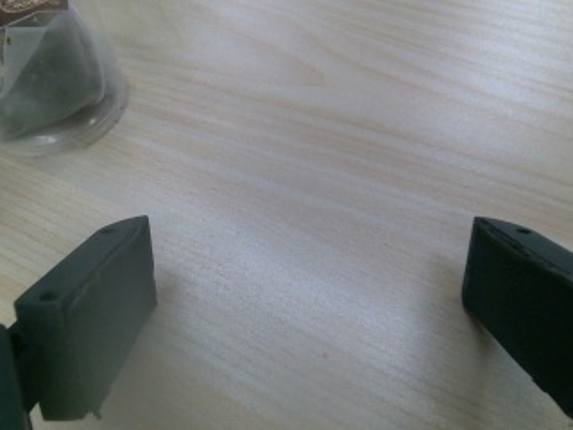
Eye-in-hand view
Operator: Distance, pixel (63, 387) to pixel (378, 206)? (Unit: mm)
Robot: Straight line: 96 millimetres.
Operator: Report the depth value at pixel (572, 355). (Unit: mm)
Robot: Roughly 64 millimetres.
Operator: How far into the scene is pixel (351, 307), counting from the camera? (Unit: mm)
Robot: Depth: 110 millimetres.
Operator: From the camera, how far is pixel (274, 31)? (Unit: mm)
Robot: I'd estimate 165 millimetres.
